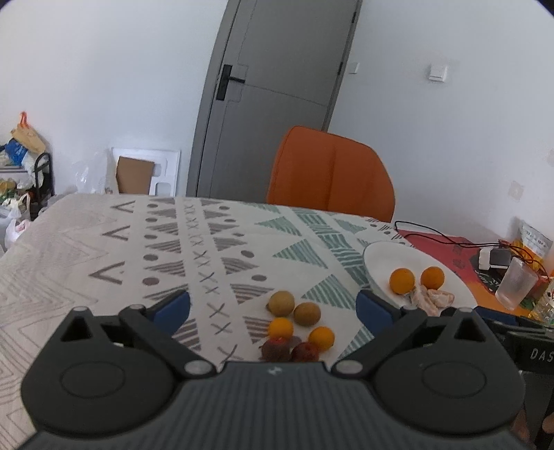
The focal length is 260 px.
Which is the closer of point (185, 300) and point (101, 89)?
point (185, 300)

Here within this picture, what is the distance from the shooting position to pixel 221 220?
0.401 m

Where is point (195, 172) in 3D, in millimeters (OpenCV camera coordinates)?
(-507, -377, 1572)

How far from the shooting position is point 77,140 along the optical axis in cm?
118.8

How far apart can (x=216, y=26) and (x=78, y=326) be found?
1670 millimetres

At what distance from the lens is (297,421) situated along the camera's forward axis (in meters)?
0.042

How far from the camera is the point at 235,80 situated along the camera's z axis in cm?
135.9

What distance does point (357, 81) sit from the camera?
1378 mm

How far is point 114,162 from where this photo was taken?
1.313 meters

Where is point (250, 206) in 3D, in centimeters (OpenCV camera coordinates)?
(-4.4, -4.5, 48.0)

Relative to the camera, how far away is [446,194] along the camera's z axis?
0.858 metres

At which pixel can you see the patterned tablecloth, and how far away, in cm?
(103,249), 26.3 cm

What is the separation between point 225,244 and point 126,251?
0.435 ft

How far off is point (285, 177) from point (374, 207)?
349 mm

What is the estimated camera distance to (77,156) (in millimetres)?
1235

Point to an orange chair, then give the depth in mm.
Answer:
(331, 173), 816 mm

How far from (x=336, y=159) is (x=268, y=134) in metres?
0.912

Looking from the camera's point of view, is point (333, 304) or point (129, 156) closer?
point (333, 304)

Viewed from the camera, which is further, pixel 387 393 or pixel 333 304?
pixel 333 304
